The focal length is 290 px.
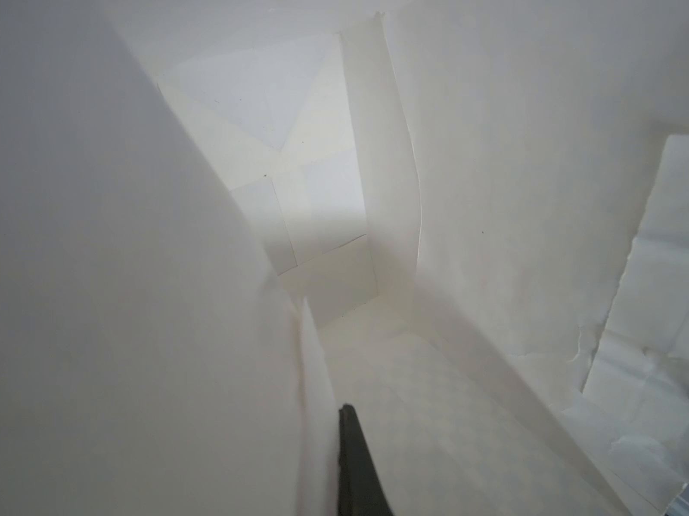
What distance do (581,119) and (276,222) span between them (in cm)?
22.1

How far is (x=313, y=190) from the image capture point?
27.4 cm

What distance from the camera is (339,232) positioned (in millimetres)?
303

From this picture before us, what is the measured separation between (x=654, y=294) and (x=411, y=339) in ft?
0.632

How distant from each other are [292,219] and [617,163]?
225 millimetres

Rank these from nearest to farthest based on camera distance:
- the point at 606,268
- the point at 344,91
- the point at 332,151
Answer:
the point at 606,268
the point at 344,91
the point at 332,151

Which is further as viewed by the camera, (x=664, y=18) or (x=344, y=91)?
(x=344, y=91)

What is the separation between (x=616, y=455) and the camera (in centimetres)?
17.2

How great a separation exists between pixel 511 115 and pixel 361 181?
6.22 inches

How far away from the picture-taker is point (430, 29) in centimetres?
15.1

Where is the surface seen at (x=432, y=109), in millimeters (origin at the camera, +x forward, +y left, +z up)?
(175, -52, 83)

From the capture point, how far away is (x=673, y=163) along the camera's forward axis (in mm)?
95

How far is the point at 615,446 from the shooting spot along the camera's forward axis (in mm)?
171

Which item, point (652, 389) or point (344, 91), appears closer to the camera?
point (652, 389)

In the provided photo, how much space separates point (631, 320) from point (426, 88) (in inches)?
5.81

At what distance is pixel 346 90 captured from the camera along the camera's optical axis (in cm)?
23.6

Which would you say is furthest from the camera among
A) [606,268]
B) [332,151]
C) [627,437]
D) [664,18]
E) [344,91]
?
[332,151]

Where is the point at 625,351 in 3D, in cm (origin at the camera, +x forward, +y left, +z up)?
(14.2, -13.3, -4.2)

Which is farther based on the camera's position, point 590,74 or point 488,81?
point 488,81

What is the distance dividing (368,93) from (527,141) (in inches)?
4.79

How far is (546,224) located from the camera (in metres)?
0.147

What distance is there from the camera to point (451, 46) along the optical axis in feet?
0.476

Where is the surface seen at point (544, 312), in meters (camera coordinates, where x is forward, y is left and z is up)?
(0.170, -0.114, -0.029)
